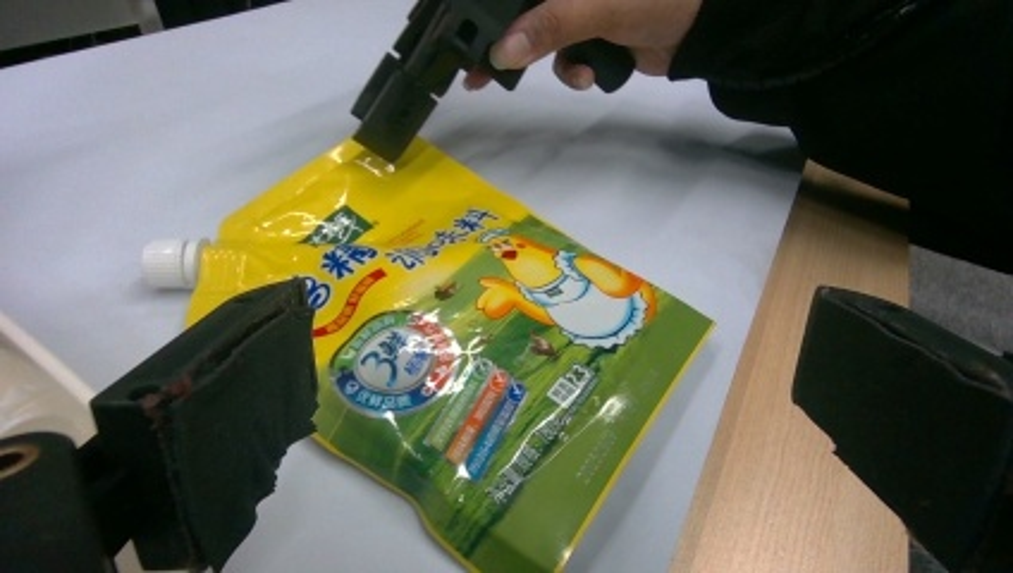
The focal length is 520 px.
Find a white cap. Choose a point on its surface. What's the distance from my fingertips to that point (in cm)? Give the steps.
Where the fingertips would meet: at (550, 321), depth ≈ 11.4 cm
White cap: at (170, 256), depth ≈ 20.4 cm
Ahead = object depth - fingertip depth = 20.4 - 11.4 = 9.0 cm
Right of the fingertips ≈ -14.3 cm
Down from the fingertips ≈ -2.0 cm
Total distance = sqrt(ahead^2 + right^2 + down^2) = sqrt(9.0^2 + (-14.3)^2 + (-2.0)^2) = 17.0 cm
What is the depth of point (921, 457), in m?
0.070
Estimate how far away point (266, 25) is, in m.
0.457
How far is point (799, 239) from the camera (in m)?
0.311
